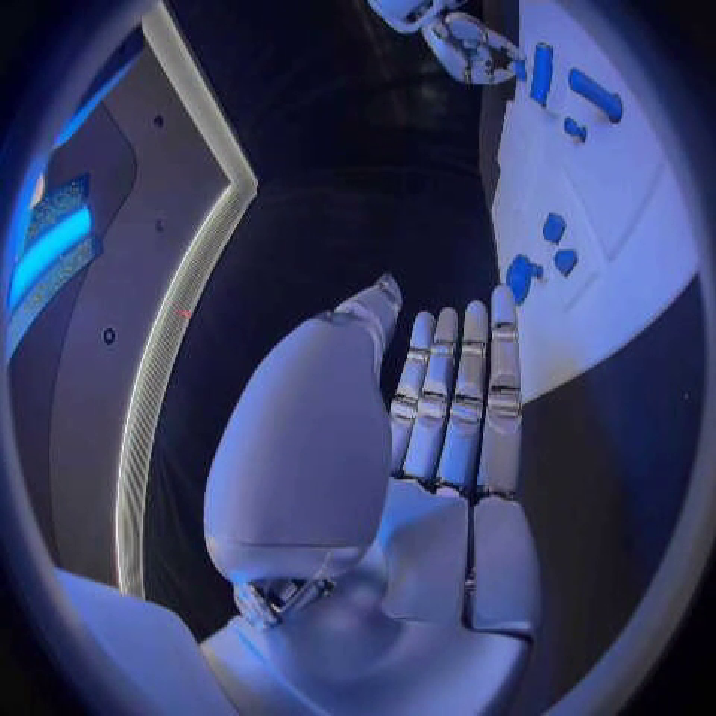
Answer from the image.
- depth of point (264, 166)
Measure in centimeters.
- ~119.9 cm.
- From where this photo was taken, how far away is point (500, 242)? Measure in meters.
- ~0.314 m.
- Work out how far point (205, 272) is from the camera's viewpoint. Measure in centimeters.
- ~108.6 cm.
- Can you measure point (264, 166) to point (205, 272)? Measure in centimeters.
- ~80.2 cm.
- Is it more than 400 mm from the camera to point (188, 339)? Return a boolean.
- True
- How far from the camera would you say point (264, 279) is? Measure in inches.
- ~36.7 in.
